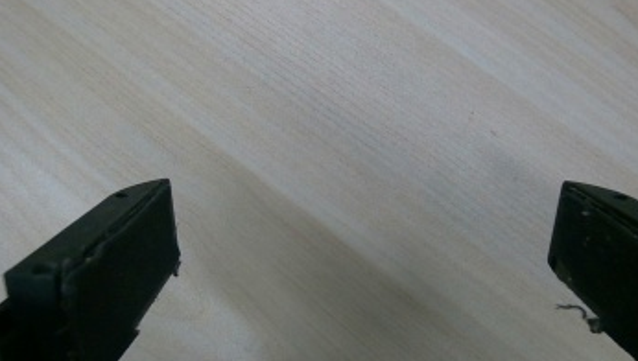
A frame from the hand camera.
[request] How far off is the spot at (587, 157) from whoever took this picture?
[reply] Its depth is about 13.4 centimetres.
[request] Camera-to-spot at (190, 290) range?
[reply] The depth is 12.9 centimetres.
[request] Say whether the spot at (467, 245) is located less than 22 centimetres from the camera that shot this. Yes or no?
[reply] Yes.
[request] Depth reading at the spot at (321, 216)?
[reply] Maybe 13.2 centimetres.
[request] From the camera, how far is the spot at (406, 240)?
[reply] I'd estimate 13.0 centimetres.
